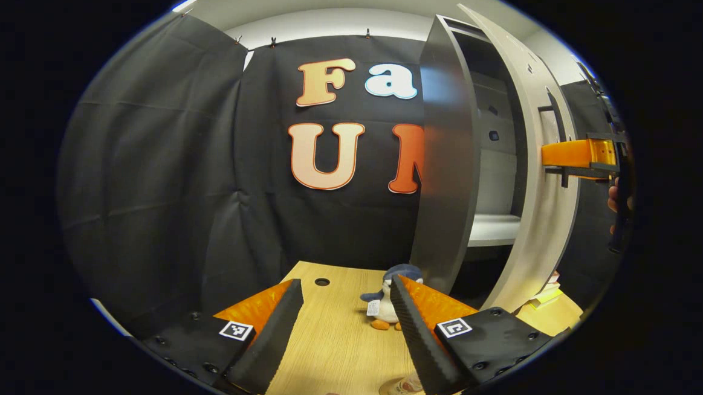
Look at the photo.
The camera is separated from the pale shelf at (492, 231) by three hundred forty-three millimetres.
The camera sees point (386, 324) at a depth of four hundred eleven millimetres.
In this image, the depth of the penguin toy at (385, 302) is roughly four hundred fourteen millimetres.
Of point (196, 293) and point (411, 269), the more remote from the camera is point (196, 293).
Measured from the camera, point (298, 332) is three hundred seventy-two millimetres away.
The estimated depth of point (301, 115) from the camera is seven hundred forty-eight millimetres.
